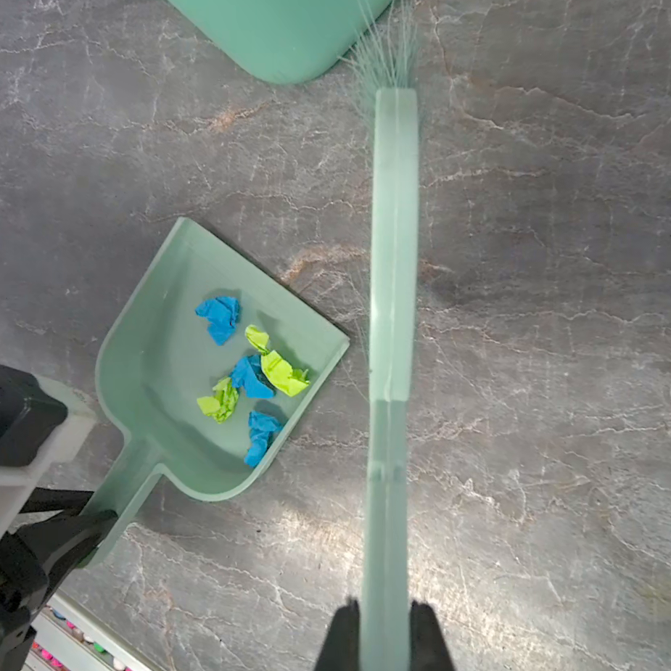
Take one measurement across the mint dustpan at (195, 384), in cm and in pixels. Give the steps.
Actual span ≈ 17.0 cm
Endpoints: (112, 509), (268, 275)
Span in pixels = sqrt((268 - 112)^2 + (509 - 275)^2) = 281 px
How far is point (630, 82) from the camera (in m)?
0.253
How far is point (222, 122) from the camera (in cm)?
33.3
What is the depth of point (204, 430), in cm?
32.8
